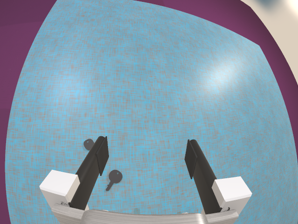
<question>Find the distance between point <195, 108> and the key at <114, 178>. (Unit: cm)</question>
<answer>Point <195, 108> and the key at <114, 178> are 27.1 cm apart.</answer>
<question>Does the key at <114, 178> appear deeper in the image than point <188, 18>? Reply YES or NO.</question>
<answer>NO</answer>
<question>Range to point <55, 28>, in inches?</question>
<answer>Point <55, 28> appears at a camera distance of 14.2 in.</answer>
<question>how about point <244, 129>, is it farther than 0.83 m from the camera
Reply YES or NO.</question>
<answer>NO</answer>
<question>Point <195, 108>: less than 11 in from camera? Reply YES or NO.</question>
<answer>NO</answer>
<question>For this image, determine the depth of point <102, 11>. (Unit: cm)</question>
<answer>Relative to the camera, point <102, 11> sits at a depth of 43.7 cm.</answer>
